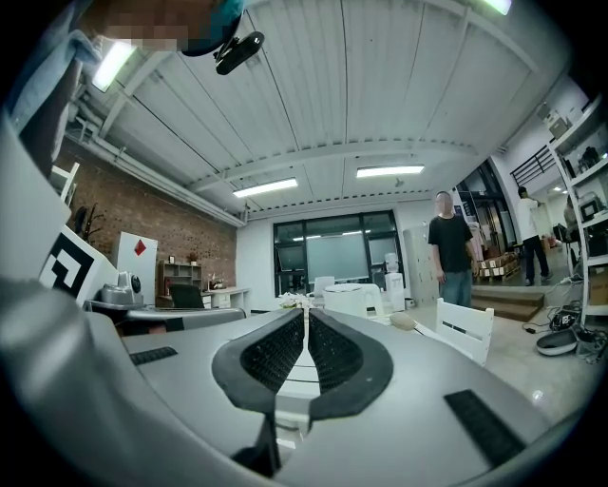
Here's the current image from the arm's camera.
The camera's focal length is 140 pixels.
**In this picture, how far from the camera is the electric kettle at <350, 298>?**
The electric kettle at <350, 298> sits about 1.3 ft away.

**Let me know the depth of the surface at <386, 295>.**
About 9.3 ft from the camera.

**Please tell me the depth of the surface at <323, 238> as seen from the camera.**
The depth is 13.0 ft.

